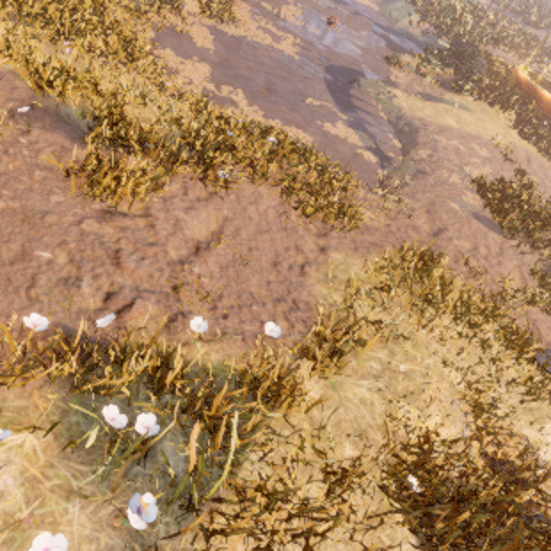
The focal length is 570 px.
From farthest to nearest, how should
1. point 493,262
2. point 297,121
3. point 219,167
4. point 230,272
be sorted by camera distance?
point 297,121 → point 493,262 → point 219,167 → point 230,272

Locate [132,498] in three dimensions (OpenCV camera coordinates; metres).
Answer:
(-1.03, 1.56, 4.49)

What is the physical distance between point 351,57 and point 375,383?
17482 millimetres

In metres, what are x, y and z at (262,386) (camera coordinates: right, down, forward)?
(-0.13, 1.05, 5.98)

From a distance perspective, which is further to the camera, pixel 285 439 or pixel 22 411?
pixel 285 439

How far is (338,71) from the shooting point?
752 inches

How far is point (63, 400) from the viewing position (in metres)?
5.28

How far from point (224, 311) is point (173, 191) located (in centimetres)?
238

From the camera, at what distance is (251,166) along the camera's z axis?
991cm

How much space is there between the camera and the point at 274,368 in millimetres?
6124

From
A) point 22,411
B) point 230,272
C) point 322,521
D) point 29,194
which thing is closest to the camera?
point 22,411

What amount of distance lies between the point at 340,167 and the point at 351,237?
136 inches

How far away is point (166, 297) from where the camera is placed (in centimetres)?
692

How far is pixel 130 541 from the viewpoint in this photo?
15.4ft

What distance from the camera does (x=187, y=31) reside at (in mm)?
15027

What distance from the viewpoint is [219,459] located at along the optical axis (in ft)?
17.8

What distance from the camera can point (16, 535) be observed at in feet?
14.3

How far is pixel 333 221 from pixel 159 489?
6554 millimetres

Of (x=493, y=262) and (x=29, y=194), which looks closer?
(x=29, y=194)

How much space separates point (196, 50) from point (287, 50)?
4699 millimetres

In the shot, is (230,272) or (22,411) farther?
(230,272)

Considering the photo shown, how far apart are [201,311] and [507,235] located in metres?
9.04

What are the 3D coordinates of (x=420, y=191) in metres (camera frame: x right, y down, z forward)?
(3.44, -2.08, 13.31)
